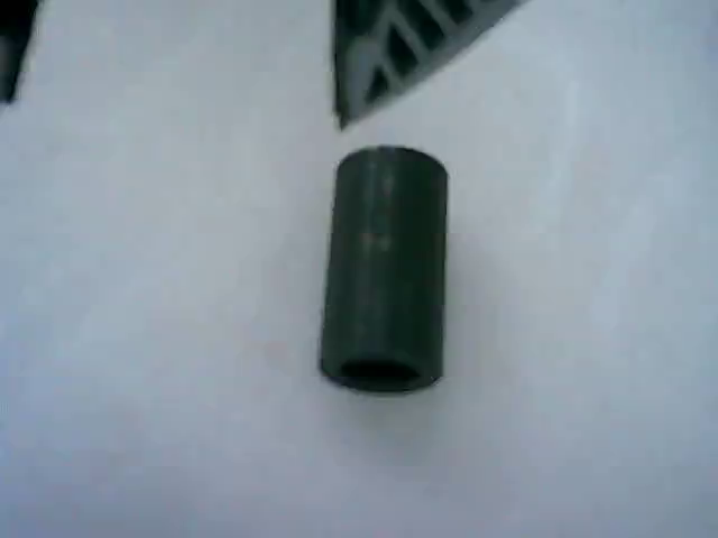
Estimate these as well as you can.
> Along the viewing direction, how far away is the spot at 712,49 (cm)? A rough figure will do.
Close to 16 cm.
